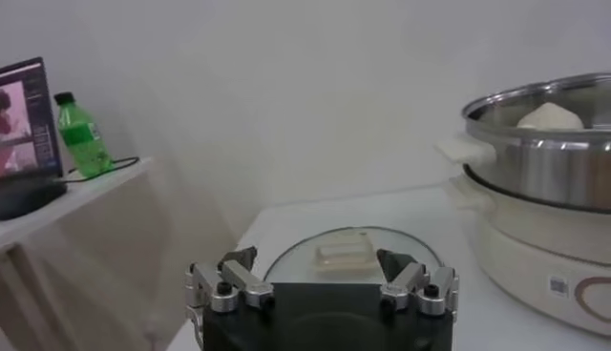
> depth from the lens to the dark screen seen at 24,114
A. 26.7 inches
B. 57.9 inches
A.
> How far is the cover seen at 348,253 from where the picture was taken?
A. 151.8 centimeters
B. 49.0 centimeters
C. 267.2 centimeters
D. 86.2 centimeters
B.
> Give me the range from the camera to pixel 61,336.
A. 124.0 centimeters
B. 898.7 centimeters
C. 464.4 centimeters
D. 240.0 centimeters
A.
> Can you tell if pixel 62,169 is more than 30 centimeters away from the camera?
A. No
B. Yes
B.
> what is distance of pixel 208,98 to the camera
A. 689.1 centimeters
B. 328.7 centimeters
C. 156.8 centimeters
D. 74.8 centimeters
D.
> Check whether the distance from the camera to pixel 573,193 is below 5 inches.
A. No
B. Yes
A.
